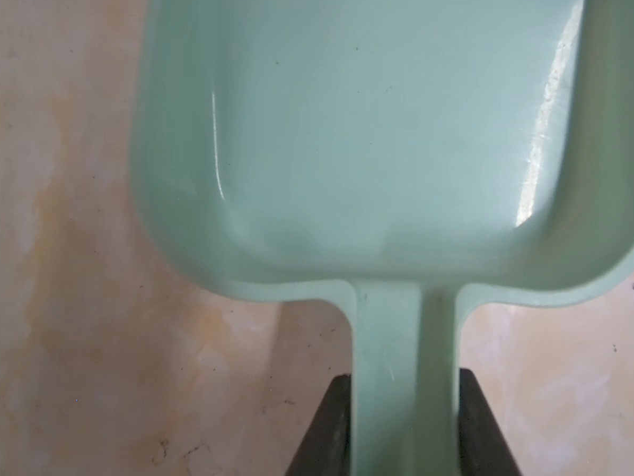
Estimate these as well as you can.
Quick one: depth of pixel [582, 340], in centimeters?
12.0 cm

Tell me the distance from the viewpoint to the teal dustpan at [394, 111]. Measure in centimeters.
11.2 cm

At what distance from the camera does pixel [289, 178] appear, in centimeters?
12.3 cm

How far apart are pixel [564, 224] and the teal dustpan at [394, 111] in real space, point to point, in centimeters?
6.6 cm

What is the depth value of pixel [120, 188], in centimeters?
14.0 cm

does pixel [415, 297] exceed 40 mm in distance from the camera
Yes

